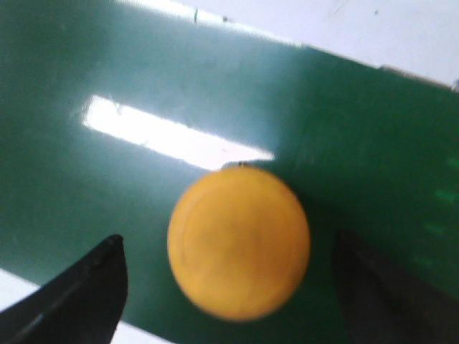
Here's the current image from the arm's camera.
[request] What would you say the width of the yellow cap is?
[reply] About 5 cm.
[request] distance from camera to the yellow cap?
[reply] About 11 cm.
